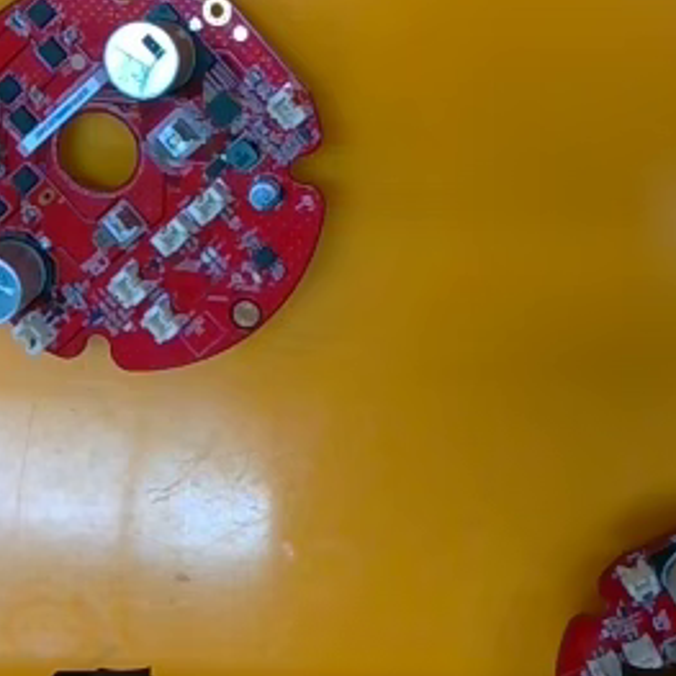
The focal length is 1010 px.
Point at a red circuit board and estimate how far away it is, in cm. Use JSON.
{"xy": [224, 278], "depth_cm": 23.3}
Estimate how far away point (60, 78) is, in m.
0.225
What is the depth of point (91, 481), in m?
0.270
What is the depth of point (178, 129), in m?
0.225
